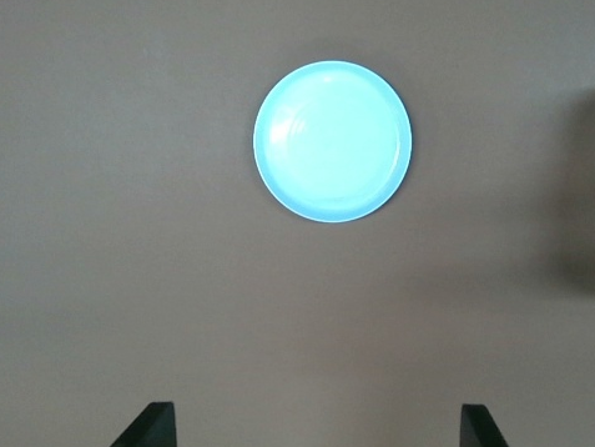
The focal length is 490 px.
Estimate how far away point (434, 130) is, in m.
0.578
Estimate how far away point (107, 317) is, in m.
0.630
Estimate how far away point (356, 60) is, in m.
0.565
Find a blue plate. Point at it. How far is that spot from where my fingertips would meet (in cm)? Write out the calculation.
Where the fingertips would meet: at (317, 431), depth ≈ 16.4 cm
Blue plate: at (332, 137), depth ≈ 57.8 cm
Ahead = object depth - fingertip depth = 57.8 - 16.4 = 41.4 cm
Right of the fingertips ≈ -0.9 cm
Down from the fingertips ≈ -19.5 cm
Total distance = √(ahead² + right² + down²) = √(41.4² + (-0.9)² + (-19.5)²) = 45.8 cm
